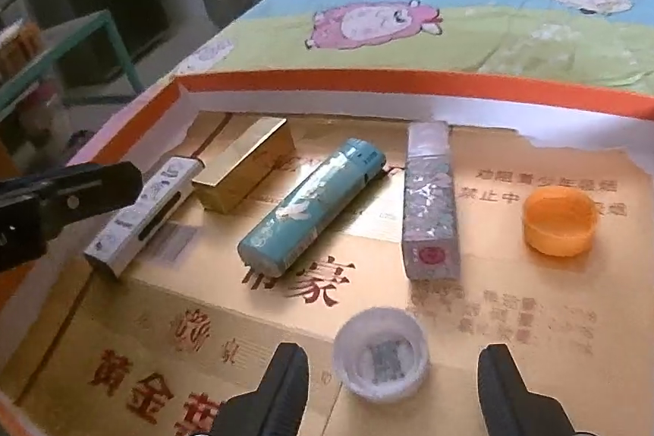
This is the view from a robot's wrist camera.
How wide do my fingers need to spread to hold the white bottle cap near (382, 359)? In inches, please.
1.2 inches

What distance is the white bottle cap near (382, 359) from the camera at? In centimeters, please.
15.1 centimeters

